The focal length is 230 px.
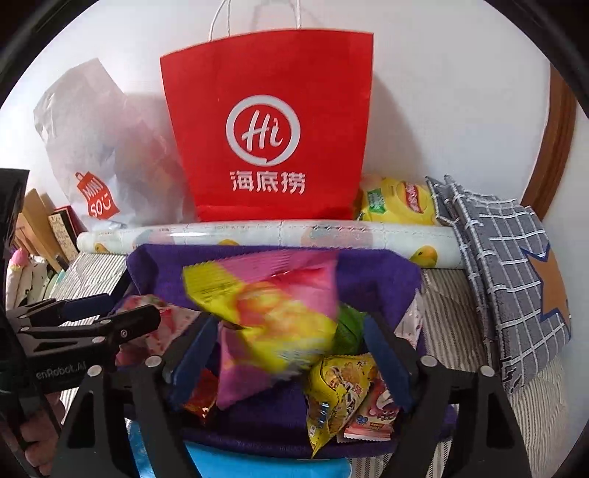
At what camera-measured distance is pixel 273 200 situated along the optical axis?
28.7 cm

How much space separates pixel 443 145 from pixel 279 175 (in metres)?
0.295

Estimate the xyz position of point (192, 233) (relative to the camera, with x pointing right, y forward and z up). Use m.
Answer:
(-0.126, 0.268, 0.028)

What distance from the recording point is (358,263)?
0.254 metres

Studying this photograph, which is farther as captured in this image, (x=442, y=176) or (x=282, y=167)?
(x=442, y=176)

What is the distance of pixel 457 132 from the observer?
268 millimetres

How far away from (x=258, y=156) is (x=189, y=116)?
10.1 cm

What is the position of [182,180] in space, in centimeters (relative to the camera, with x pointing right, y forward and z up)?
(-17.6, 32.1, 12.1)

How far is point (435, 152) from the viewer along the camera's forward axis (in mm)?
306

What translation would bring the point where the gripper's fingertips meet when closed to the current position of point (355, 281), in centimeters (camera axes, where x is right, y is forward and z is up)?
(7.2, 12.4, 0.7)

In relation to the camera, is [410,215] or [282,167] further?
[410,215]

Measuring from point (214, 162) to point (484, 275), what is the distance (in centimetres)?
35.5

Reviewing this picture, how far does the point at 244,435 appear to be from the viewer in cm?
14.3

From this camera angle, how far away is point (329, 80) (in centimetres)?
16.7

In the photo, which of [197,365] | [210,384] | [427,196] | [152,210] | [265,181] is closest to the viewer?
[197,365]

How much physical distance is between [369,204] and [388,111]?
159mm

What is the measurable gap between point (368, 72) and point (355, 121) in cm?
5.6

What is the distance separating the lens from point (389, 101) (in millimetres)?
262

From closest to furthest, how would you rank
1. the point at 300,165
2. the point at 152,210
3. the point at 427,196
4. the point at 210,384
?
the point at 210,384, the point at 300,165, the point at 152,210, the point at 427,196

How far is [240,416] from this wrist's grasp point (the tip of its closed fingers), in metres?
0.115

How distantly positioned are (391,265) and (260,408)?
0.659 feet

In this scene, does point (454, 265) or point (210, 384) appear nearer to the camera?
point (210, 384)

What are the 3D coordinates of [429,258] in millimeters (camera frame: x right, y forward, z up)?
(179, 254, -3)

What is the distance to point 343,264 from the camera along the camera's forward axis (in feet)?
0.842

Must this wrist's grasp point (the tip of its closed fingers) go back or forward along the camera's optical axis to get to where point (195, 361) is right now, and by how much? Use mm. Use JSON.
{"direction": "back", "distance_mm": 51}

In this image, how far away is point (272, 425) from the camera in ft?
0.495

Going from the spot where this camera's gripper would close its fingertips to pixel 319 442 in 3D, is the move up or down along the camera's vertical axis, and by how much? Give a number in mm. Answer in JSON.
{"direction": "down", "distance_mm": 82}
